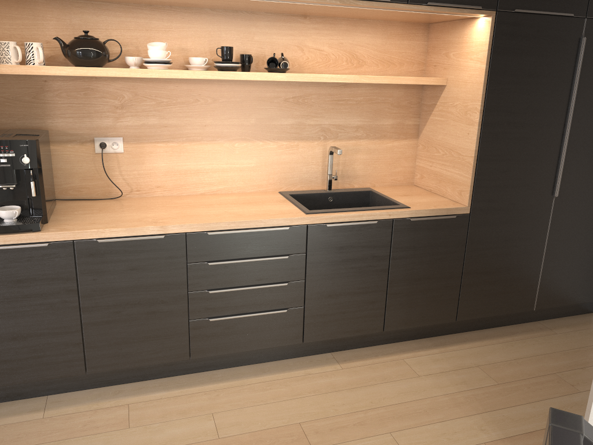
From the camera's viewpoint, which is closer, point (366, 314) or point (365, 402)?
point (365, 402)

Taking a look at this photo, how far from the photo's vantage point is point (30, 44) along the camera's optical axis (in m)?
2.41

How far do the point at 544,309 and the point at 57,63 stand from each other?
131 inches

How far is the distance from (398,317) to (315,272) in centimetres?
63

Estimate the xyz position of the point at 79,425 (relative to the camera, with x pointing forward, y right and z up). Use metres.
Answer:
(2.33, -0.98, -0.92)

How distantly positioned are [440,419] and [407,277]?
81cm

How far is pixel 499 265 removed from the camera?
10.3ft

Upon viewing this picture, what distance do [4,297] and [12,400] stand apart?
1.85ft

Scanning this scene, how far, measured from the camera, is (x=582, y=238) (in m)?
3.31

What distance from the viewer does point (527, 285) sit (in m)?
3.28

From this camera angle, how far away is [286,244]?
2655mm

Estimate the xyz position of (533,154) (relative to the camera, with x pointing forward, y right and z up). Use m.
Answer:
(3.00, 1.38, 0.40)

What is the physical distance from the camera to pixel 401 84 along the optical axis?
10.7ft

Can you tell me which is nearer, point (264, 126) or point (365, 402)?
point (365, 402)

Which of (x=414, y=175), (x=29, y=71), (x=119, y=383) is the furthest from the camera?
(x=414, y=175)

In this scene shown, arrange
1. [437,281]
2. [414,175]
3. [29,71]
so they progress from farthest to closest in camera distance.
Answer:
[414,175] → [437,281] → [29,71]

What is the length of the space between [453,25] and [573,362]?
2067 millimetres

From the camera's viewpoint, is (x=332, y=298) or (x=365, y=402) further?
(x=332, y=298)

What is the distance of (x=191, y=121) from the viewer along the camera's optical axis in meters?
2.91

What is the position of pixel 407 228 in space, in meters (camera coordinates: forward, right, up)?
(2.87, 0.62, -0.03)

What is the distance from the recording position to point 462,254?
3.04 metres

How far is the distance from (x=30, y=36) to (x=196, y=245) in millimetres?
1329

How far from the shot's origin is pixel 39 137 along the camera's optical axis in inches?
92.4
